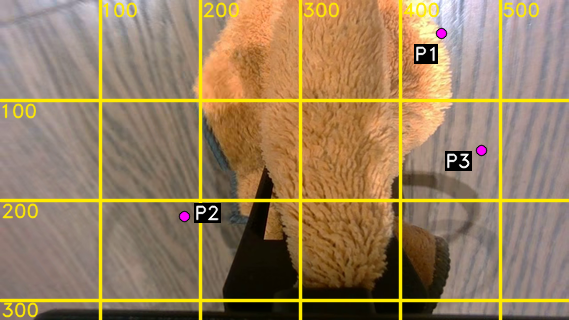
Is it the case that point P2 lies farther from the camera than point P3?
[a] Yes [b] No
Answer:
a
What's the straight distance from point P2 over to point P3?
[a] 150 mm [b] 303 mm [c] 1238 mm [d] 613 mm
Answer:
a
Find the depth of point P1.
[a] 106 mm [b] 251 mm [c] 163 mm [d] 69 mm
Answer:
a
